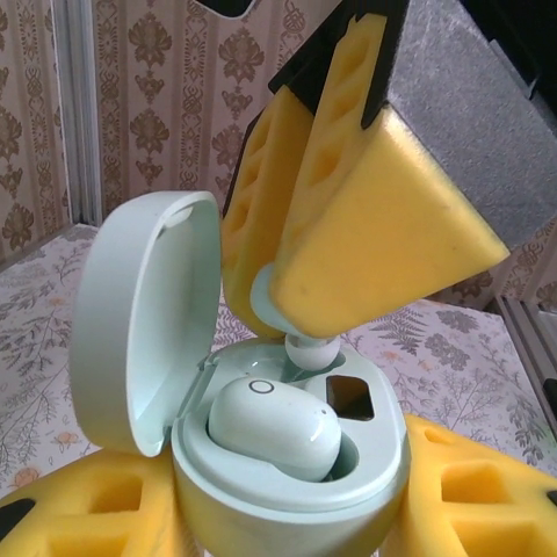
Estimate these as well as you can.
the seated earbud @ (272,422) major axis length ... 2 cm
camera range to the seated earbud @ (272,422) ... 7 cm
